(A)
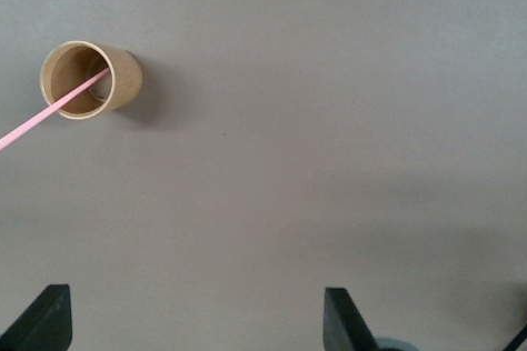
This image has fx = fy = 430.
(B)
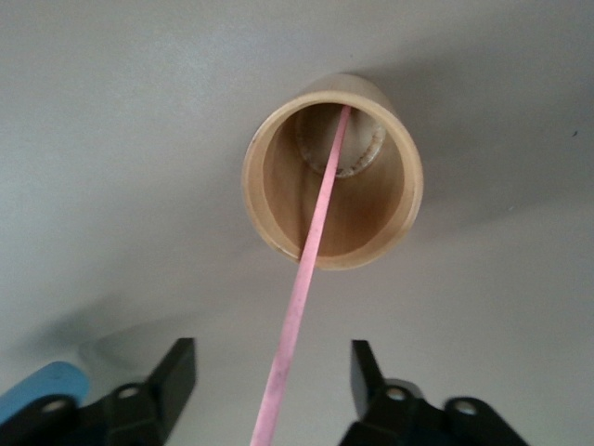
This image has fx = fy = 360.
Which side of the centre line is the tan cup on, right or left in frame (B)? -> right
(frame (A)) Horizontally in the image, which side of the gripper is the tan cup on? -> left
